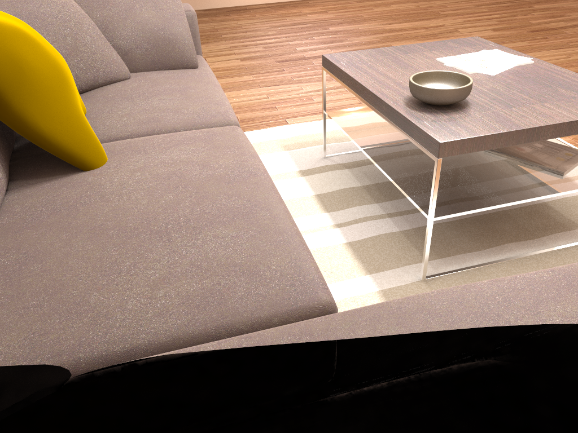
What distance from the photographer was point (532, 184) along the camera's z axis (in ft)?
6.14

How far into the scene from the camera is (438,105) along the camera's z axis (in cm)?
179

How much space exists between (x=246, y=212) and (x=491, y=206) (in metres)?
0.97

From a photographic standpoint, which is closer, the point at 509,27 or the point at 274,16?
the point at 509,27

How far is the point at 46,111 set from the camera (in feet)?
4.47

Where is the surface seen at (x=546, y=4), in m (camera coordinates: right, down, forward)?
(3.11, -2.56, 6.03)

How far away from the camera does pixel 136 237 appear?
1131 mm

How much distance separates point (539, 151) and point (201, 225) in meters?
1.56

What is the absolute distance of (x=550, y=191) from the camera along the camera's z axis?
1818 millimetres

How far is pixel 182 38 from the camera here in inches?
89.1

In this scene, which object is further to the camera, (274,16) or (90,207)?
(274,16)

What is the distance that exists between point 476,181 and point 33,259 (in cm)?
153

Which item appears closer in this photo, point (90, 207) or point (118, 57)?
point (90, 207)

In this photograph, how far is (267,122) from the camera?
322 cm

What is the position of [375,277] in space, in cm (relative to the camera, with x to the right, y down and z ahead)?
(32, 23, 186)

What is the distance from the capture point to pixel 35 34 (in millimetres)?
1476

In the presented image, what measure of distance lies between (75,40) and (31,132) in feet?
2.44

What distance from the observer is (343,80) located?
2.22m

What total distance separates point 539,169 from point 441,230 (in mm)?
444

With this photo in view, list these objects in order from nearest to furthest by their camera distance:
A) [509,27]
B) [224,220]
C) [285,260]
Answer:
1. [285,260]
2. [224,220]
3. [509,27]

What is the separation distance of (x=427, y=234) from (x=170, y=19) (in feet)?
4.85

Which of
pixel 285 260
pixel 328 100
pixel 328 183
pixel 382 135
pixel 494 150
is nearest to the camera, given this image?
pixel 285 260

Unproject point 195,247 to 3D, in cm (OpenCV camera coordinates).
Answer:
(-21, 7, 110)
